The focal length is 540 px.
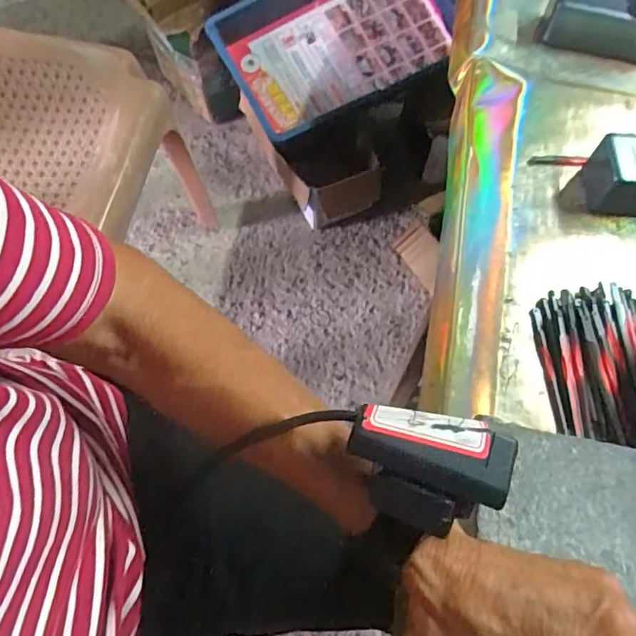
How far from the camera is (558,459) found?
1.083 feet

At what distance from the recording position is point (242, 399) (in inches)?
10.58

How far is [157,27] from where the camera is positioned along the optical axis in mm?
1024

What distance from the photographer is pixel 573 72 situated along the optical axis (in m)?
0.553

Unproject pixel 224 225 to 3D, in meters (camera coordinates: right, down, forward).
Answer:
(-0.183, -0.184, 1.076)

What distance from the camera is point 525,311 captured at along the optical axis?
431mm

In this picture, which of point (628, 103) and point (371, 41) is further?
point (371, 41)

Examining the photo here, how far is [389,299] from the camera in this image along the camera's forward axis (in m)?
1.025

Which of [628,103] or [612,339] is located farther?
[628,103]

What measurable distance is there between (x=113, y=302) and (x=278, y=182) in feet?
2.942

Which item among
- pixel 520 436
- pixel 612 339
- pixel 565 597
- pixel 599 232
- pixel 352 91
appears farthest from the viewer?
pixel 352 91

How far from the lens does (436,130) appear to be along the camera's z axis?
39.18 inches

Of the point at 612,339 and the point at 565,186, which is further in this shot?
the point at 565,186

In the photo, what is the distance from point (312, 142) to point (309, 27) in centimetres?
26.6

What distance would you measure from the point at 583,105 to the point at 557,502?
391 millimetres

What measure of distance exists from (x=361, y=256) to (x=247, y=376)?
805 millimetres

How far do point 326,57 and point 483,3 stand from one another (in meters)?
0.464

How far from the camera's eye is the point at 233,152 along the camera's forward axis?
117.3cm

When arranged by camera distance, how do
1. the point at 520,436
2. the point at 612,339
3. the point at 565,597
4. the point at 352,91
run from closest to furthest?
1. the point at 565,597
2. the point at 520,436
3. the point at 612,339
4. the point at 352,91

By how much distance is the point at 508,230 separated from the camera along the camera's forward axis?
451mm

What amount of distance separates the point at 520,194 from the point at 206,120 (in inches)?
34.51

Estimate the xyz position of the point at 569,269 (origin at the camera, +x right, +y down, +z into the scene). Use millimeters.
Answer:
(215, -42, 449)

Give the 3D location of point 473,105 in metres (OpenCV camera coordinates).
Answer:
(0.158, -0.217, 0.532)
